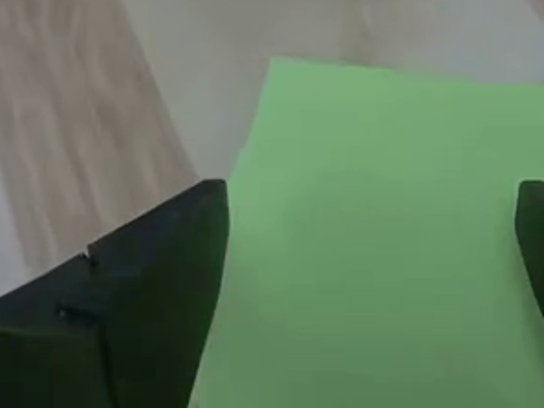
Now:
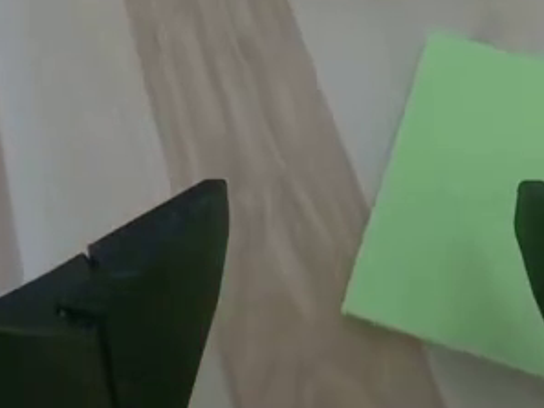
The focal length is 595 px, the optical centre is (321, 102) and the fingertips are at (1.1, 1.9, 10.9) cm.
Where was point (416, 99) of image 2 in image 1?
[257, 131]
